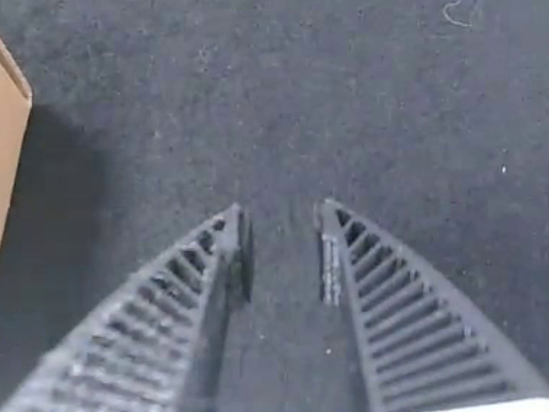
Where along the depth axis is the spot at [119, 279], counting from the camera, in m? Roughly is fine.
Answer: 0.18 m
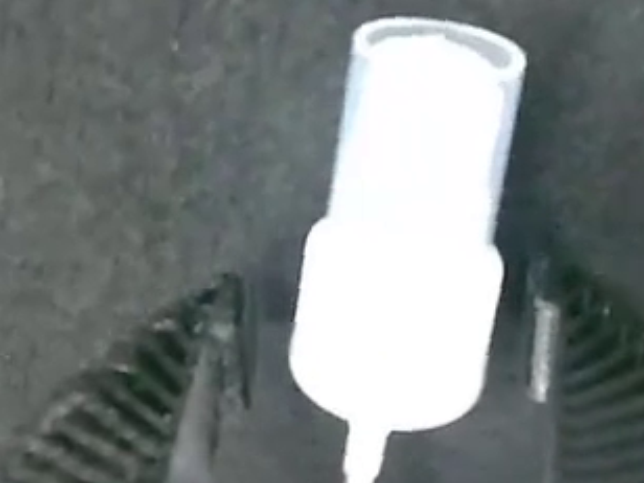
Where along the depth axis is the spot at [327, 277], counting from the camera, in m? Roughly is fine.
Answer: 0.10 m
